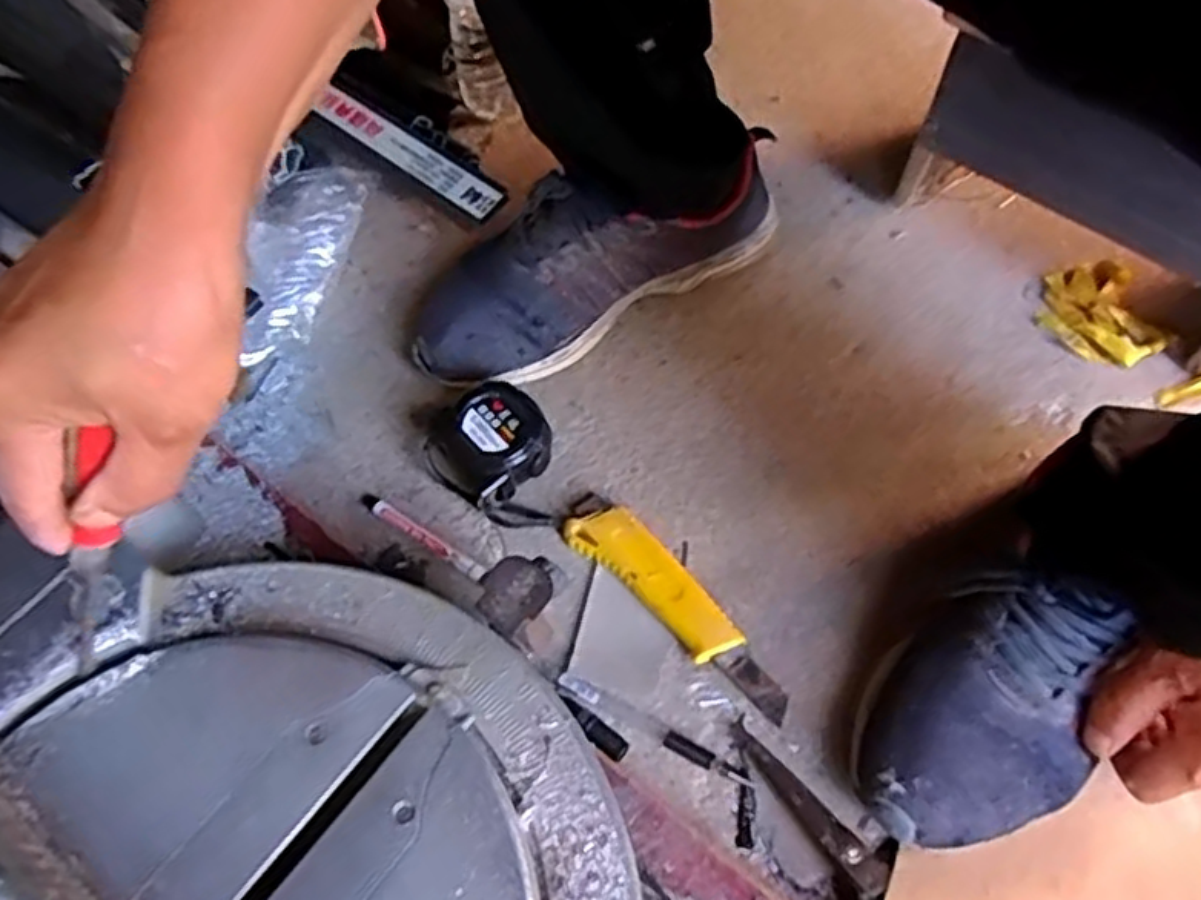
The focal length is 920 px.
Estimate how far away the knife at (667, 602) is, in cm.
55.7
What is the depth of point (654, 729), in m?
0.52
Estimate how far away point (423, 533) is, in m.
0.58
